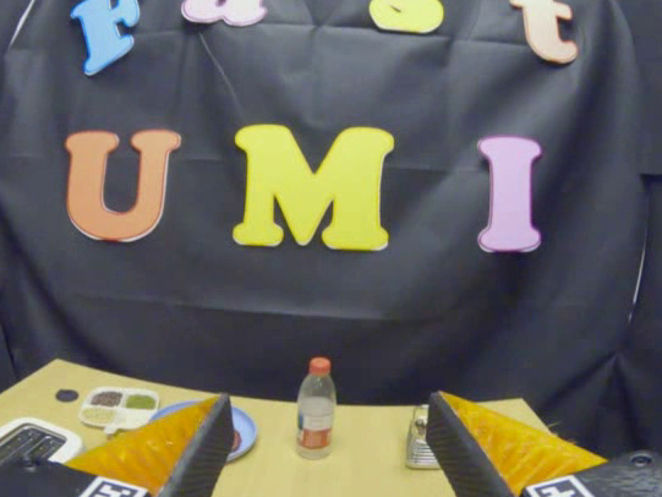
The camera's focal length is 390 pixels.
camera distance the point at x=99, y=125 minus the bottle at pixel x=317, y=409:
253 millimetres.
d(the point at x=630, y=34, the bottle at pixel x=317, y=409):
1359 millimetres.
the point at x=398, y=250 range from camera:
896 millimetres.
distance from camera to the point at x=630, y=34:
720 millimetres.
